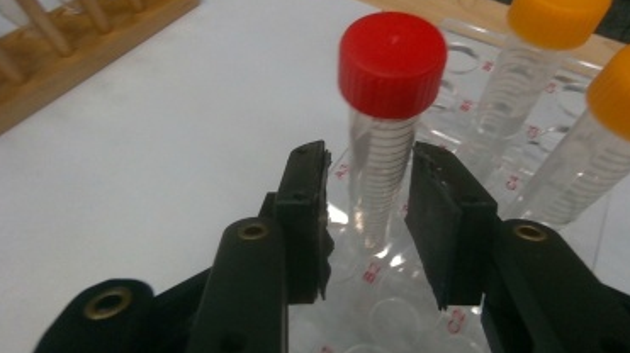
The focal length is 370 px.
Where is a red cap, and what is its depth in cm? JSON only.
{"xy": [394, 51], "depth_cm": 6.7}
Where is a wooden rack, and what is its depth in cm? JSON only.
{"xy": [31, 65], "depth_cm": 23.7}
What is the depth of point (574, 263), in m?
0.061
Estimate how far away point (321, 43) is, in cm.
26.7
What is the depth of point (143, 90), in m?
0.244
